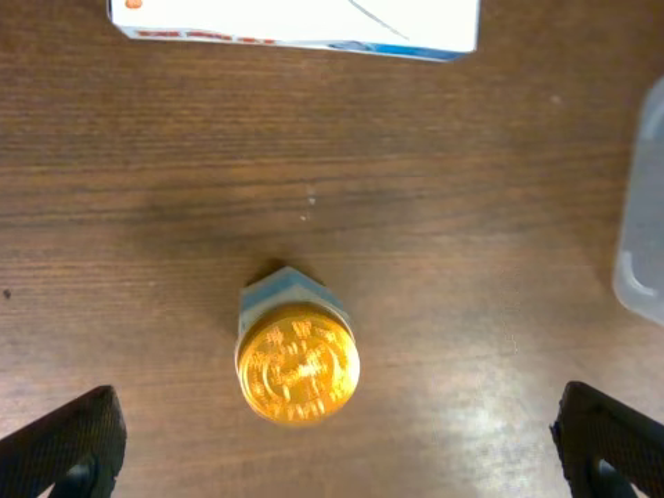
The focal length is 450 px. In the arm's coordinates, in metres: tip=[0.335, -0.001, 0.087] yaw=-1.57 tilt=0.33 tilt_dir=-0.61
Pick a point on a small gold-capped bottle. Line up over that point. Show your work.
Small gold-capped bottle: pixel (298, 367)
Where the gripper would land: (312, 328)
Error right in the image ≈ -0.005 m
Error up in the image ≈ -0.012 m
Image right, in the arm's axes = (cos(yaw), sin(yaw)) = (cos(-1.57), sin(-1.57)) = (0.001, -1.000)
Image up, in the arm's axes = (-sin(yaw), cos(yaw)) = (1.000, 0.001)
Move = error right × image right + error up × image up = -0.005 × (0.001, -1.000) + (-0.012) × (1.000, 0.001) = (-0.012, 0.005) m
Target = tip + move = (0.335, -0.001) + (-0.012, 0.005) = (0.323, 0.004) m
Distance to move = √((-0.012)² + 0.005²) = 0.013 m
Already lined up (within 0.02 m)? 0.013 < 0.02, so yes
